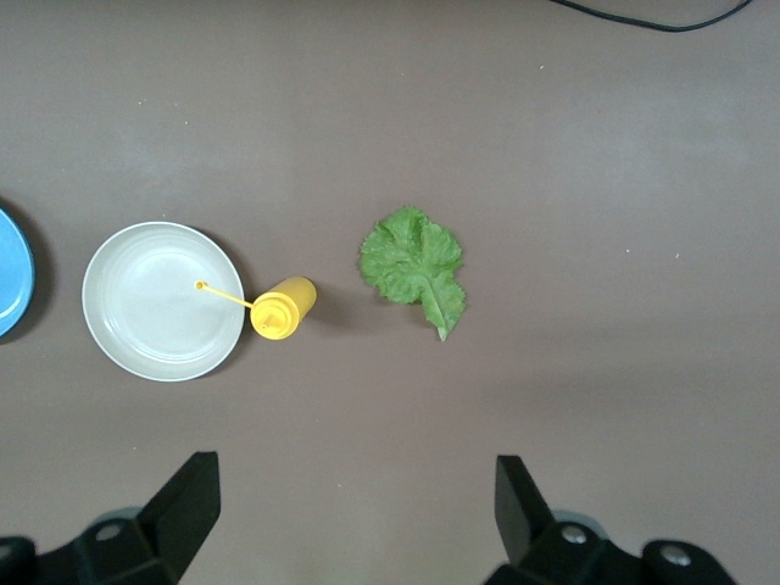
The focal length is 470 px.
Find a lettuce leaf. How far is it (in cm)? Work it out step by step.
Pixel: (410, 255)
Edges: (373, 231), (465, 299)
Size in pixels = √((465 - 373)² + (299 - 231)²) = 114 px
Real size ≈ 14.2 cm
Depth = focal length × real size / size in pixels = 470 × 14.2 / 114 = 58.5 cm
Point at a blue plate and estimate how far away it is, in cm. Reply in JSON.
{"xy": [17, 273], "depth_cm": 57.3}
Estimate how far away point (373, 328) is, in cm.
60.3
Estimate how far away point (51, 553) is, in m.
0.107
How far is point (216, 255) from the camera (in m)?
0.575
